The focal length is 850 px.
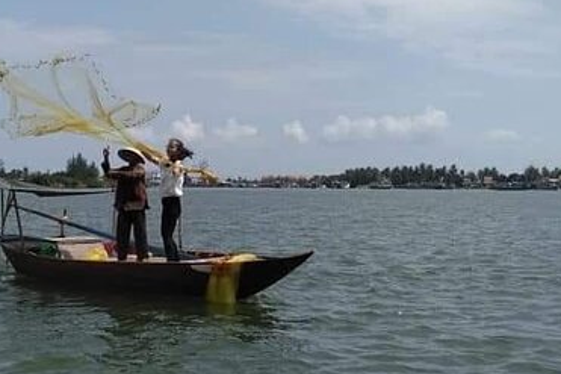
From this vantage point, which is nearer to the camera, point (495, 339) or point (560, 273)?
point (495, 339)

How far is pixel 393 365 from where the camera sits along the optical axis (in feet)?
39.7

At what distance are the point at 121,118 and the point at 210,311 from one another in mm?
4150

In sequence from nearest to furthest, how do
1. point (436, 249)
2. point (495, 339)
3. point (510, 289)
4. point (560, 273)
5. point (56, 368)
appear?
point (56, 368) < point (495, 339) < point (510, 289) < point (560, 273) < point (436, 249)

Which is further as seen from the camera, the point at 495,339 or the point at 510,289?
the point at 510,289

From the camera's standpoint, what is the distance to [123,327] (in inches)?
565

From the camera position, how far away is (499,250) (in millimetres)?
33360

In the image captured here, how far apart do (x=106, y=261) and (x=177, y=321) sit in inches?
120

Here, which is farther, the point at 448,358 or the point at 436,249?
the point at 436,249

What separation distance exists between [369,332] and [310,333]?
1045mm

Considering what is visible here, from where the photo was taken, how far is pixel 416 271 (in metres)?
24.9

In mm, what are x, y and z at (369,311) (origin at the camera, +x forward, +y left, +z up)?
(17159, -1763, -2477)

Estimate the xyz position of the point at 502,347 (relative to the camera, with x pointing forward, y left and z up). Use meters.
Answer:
(13.68, -3.46, -2.51)

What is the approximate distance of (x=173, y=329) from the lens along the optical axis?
14.3 m

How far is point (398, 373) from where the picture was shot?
457 inches

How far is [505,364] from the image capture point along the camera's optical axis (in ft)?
40.9

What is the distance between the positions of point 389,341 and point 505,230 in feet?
117

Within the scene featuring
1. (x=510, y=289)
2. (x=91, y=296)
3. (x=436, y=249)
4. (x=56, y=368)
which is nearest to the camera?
(x=56, y=368)

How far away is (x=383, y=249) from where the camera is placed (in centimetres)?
3309

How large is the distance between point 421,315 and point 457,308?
4.63 ft

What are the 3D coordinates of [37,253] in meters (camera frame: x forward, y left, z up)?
(20.01, 5.87, -1.61)

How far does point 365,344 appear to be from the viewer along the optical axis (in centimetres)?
1368

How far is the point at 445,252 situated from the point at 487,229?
59.8 ft
